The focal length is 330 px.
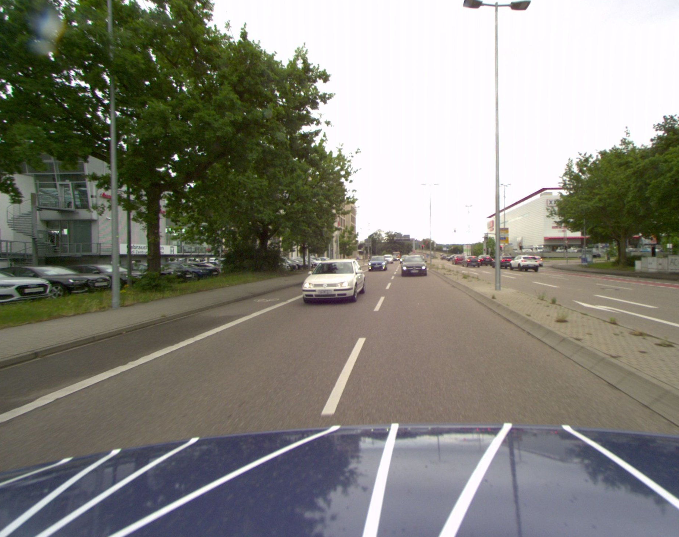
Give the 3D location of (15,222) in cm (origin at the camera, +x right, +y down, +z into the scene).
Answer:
(-2663, -397, 3333)

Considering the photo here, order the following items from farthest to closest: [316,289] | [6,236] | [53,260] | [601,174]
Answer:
[53,260]
[6,236]
[601,174]
[316,289]

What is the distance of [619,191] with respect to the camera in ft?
86.2

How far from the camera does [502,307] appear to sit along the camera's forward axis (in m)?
8.24

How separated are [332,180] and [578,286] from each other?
18001 mm

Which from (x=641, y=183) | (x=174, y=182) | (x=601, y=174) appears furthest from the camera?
(x=601, y=174)

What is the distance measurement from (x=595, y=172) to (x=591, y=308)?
33.2 m

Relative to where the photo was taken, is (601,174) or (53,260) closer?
(601,174)

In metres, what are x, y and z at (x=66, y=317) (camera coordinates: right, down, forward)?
(-6.74, 1.21, 9.88)

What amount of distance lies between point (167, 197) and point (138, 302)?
5.97m

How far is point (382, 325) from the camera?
7.89 metres

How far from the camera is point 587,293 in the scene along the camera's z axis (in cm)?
1274

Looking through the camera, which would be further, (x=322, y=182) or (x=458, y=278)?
(x=322, y=182)

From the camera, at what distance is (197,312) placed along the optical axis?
10.8m

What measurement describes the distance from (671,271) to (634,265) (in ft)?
37.8

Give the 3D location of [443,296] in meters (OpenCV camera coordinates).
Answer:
(4.02, 1.05, 12.21)

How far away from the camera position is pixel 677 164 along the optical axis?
18.3 m

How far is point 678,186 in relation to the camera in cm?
1852

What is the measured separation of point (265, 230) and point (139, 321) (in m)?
17.7

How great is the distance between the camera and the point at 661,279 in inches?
833

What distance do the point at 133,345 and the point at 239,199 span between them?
39.5 feet

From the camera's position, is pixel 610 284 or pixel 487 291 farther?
pixel 610 284

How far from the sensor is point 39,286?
515 inches
